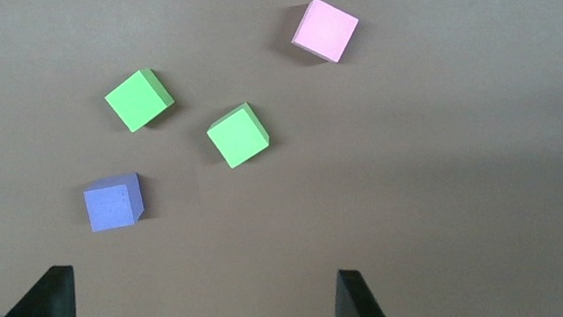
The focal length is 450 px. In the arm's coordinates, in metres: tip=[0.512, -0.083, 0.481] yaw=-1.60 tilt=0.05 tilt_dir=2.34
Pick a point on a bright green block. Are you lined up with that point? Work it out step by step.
Bright green block: at (239, 136)
Where the gripper would land: (237, 132)
Gap right in the image ≈ 0.002 m
Gap up in the image ≈ -0.005 m
Image right, in the arm's axes = (cos(yaw), sin(yaw)) = (cos(-1.60), sin(-1.60)) = (-0.029, -1.000)
Image up, in the arm's axes = (-sin(yaw), cos(yaw)) = (1.000, -0.029)
Move = gap right * image right + gap up * image up = 0.002 * (-0.029, -1.000) + (-0.005) * (1.000, -0.029) = (-0.005, -0.002) m
New position = tip + move = (0.512, -0.083) + (-0.005, -0.002) = (0.507, -0.085) m
Distance to move = sqrt((-0.005)^2 + (-0.002)^2) = 0.005 m
Lined up (within 0.02 m)? 0.005 < 0.02, so yes
